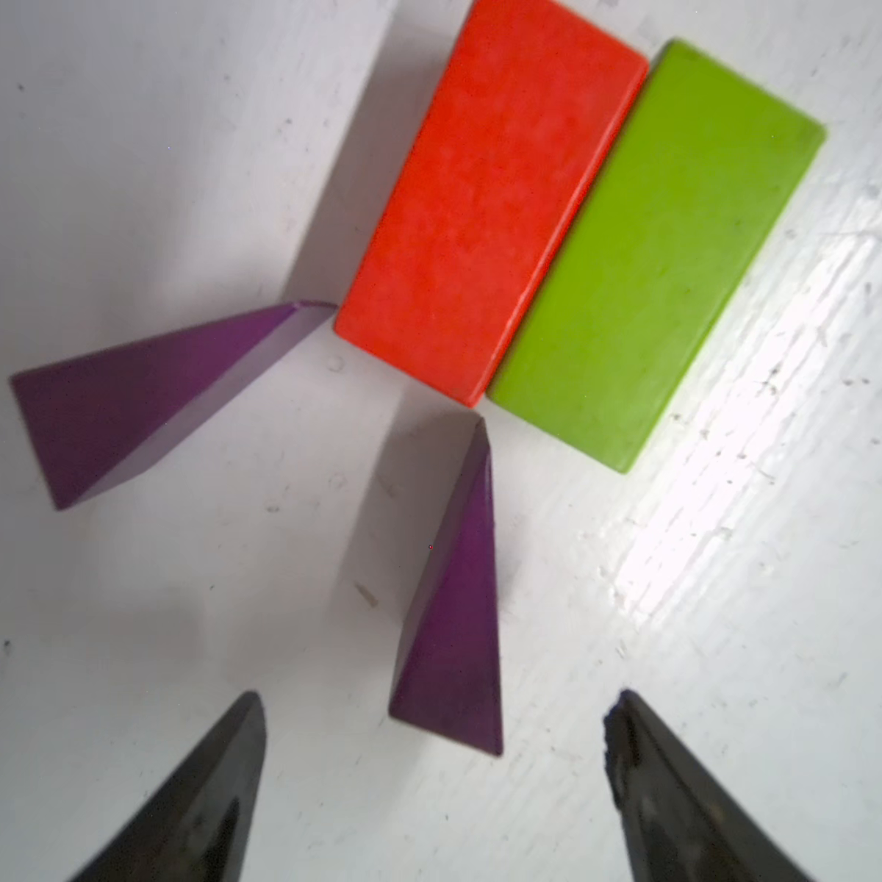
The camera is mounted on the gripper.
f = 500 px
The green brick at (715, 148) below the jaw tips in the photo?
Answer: No.
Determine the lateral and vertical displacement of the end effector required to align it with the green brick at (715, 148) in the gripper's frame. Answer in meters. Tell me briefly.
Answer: Move the gripper 0.044m right and 0.090m up.
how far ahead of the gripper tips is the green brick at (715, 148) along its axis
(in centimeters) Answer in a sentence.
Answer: Depth-wise, along the approach, the green brick at (715, 148) lies in front of the fingers by 2.7cm.
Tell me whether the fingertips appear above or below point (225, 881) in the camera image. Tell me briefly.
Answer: The fingertips appear above point (225, 881) in the camera image.
